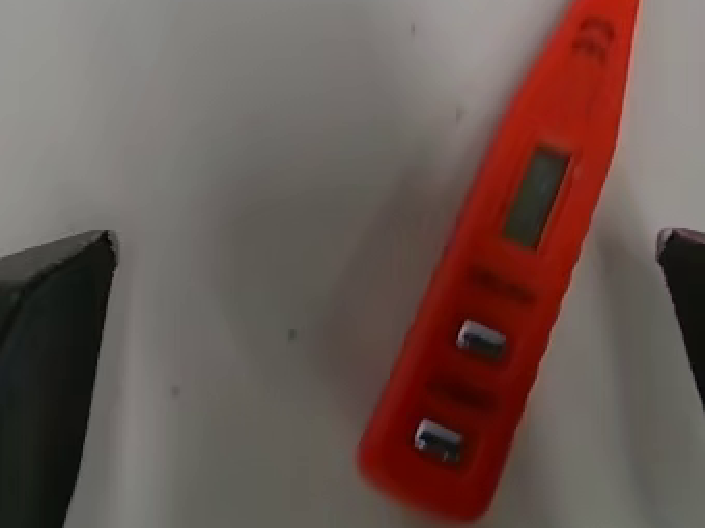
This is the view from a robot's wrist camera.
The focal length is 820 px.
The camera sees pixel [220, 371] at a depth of 11 cm.
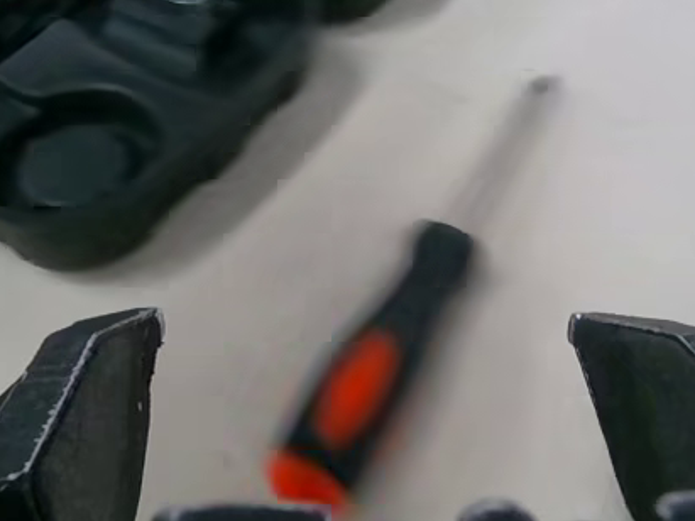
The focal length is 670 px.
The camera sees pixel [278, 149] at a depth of 23 cm.
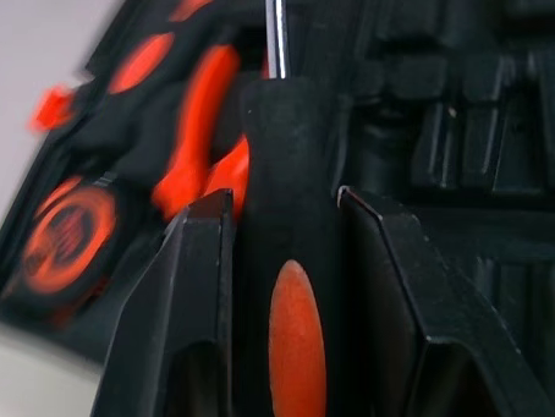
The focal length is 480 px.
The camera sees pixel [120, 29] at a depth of 25 cm.
